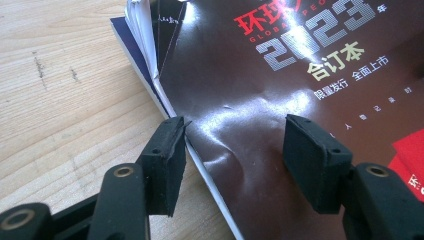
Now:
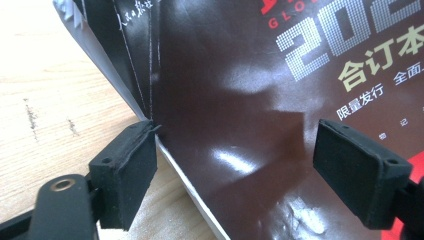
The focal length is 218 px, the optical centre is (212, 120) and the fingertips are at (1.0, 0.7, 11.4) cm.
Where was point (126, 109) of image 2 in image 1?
[123, 59]
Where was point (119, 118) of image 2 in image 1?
[116, 67]
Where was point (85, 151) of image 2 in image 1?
[86, 96]
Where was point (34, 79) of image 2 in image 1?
[40, 34]
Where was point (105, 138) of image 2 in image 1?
[103, 85]
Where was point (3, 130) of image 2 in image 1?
[17, 79]
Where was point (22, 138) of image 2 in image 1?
[33, 85]
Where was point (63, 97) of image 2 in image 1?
[66, 50]
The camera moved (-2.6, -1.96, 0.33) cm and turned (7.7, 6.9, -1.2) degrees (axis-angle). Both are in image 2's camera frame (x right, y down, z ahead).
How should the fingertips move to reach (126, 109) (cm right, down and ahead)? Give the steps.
Match in image 1: (123, 59)
Lens distortion: small
Corrected for the turn = (123, 59) rotated by (-7.7, -6.9, 1.2) degrees = (95, 85)
Shift in x = 95 - 126 = -31 px
Pixels from centre = 95 - 212 = -117 px
Depth = (focal length * move right - pixels from centre * move ahead) / shift = (218 * (-2.6) - (-117) * 0.33) / (-31) = (-566.8 - (-38.61)) / (-31) = -528.19 / (-31) = 17.0 cm
Right of the camera = (x - centre x) * depth / focal length = (126 - 212) * 17.0 / 218 = -6.7 cm
Down from the camera = (y - centre y) * depth / focal length = (109 - 120) * 17.0 / 218 = -0.9 cm
Offset = (right, down, depth) - fingertips = (-6.7, -0.9, 17.0) - (1.0, 0.7, 11.4) = (-7.7, -1.6, 5.6) cm
Between the fingers? no
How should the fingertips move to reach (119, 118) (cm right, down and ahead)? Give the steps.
Match in image 1: (116, 67)
Lens distortion: small
Corrected for the turn = (116, 67) rotated by (-7.7, -6.9, 1.2) degrees = (87, 93)
Shift in x = 87 - 119 = -32 px
Pixels from centre = 87 - 212 = -125 px
Depth = (focal length * move right - pixels from centre * move ahead) / shift = (218 * (-2.6) - (-125) * 0.33) / (-32) = (-566.8 - (-41.25)) / (-32) = -525.55 / (-32) = 16.4 cm
Right of the camera = (x - centre x) * depth / focal length = (119 - 212) * 16.4 / 218 = -7.0 cm
Down from the camera = (y - centre y) * depth / focal length = (118 - 120) * 16.4 / 218 = -0.2 cm
Offset = (right, down, depth) - fingertips = (-7.0, -0.2, 16.4) - (1.0, 0.7, 11.4) = (-8.0, -0.9, 5.0) cm
Between the fingers? no
